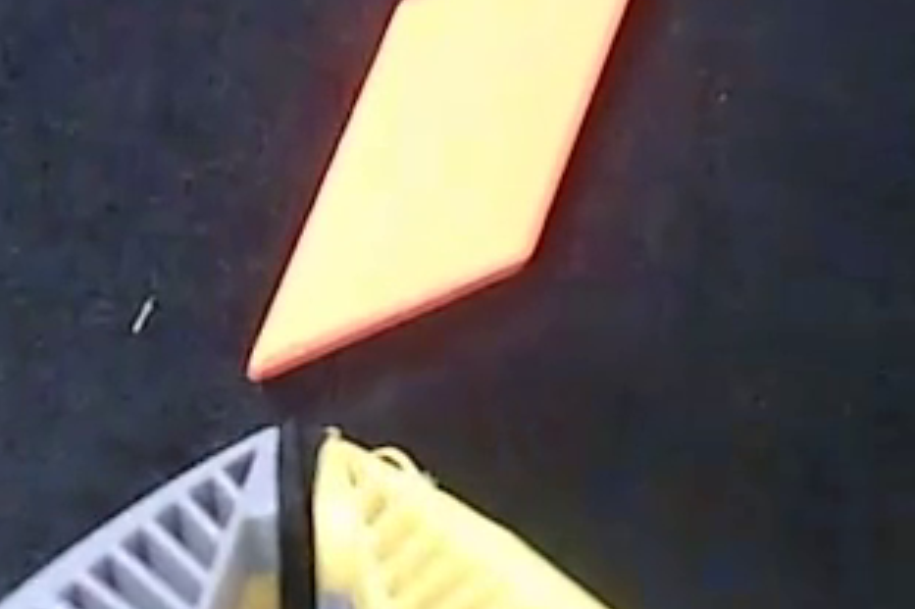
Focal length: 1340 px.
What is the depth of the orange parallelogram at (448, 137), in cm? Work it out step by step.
True size ≈ 2.7 cm
Endpoints: (357, 99), (561, 184)
Size in pixels = sqrt((561 - 357)^2 + (184 - 99)^2) = 221 px
Depth = focal length * true size / size in pixels = 1340 * 2.7 / 221 = 16.4 cm
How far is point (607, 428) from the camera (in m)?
0.158
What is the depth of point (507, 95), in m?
0.166
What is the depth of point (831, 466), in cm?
15.8
